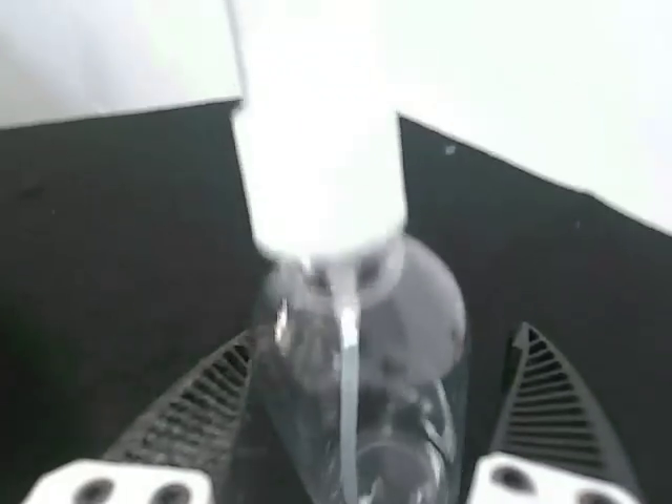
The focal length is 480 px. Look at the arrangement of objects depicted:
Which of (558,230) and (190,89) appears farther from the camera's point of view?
(190,89)

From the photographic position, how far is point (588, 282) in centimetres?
24.7

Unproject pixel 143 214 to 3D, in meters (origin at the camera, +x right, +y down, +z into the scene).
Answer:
(-0.100, -0.016, 0.255)

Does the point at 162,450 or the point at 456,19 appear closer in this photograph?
the point at 162,450

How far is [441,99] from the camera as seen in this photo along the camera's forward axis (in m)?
0.408

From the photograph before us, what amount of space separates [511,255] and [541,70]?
0.526 feet

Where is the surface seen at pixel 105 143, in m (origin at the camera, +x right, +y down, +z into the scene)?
(-0.147, -0.067, 0.314)

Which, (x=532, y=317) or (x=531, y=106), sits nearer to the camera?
(x=532, y=317)

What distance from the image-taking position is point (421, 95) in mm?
422

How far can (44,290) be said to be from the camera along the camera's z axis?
213 mm

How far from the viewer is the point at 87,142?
31.4cm

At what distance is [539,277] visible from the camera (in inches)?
9.84

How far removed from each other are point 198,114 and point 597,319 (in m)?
0.292

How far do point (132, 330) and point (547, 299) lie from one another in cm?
19.3

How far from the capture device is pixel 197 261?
0.756 feet

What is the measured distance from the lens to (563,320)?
0.740ft

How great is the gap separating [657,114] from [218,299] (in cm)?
28.9

